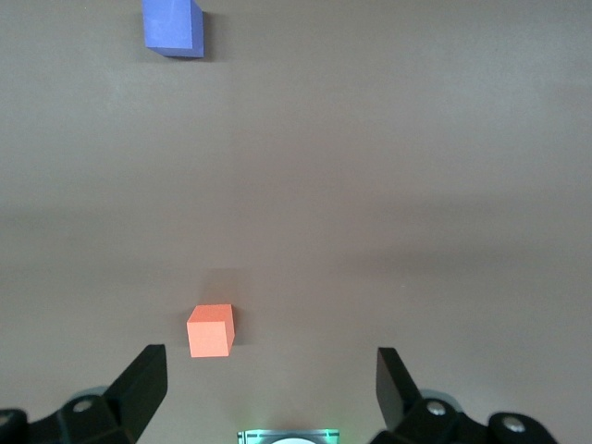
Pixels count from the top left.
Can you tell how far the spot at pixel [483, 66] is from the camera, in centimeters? 51.7 centimeters from the camera.
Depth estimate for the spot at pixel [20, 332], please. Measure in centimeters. Looks like 62.1 centimeters.
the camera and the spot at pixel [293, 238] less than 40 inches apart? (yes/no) yes
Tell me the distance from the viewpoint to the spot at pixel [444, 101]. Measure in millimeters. Looks like 529 millimeters.
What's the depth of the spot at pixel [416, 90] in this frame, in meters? That's 0.524 meters.
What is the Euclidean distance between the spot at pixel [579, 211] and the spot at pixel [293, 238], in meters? 0.468 meters
